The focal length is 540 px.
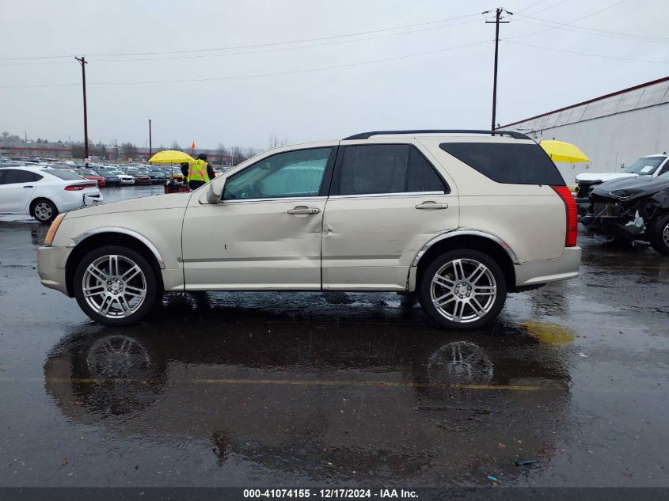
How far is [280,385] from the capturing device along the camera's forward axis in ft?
13.1

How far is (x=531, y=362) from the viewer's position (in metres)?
4.47

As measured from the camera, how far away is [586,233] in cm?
1343

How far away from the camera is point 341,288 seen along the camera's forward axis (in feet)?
16.9

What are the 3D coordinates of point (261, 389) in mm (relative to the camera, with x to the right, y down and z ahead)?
(-527, 1003, 3932)

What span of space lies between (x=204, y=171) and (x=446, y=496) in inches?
525

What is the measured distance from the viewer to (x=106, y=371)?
425cm

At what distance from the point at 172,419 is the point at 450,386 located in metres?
1.96

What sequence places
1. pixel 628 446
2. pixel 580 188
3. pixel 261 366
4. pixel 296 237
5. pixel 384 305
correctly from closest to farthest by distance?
1. pixel 628 446
2. pixel 261 366
3. pixel 296 237
4. pixel 384 305
5. pixel 580 188

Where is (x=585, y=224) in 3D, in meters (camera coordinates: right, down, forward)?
(4.88, -0.51, 10.57)

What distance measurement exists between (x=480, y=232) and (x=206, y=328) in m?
2.80

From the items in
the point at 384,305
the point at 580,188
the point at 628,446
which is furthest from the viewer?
the point at 580,188

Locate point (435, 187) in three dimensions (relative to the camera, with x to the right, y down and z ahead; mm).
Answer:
(966, -604, 5180)

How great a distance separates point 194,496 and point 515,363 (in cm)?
283

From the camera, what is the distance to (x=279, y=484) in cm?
278

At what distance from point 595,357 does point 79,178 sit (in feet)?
51.2

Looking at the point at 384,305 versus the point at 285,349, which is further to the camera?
the point at 384,305

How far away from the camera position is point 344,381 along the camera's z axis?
4066 mm

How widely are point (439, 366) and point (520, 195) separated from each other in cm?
186

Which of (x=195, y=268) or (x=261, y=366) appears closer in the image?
(x=261, y=366)

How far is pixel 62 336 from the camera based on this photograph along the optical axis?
16.6ft

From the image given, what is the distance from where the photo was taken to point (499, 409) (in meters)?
3.62

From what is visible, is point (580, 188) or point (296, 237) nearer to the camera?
point (296, 237)
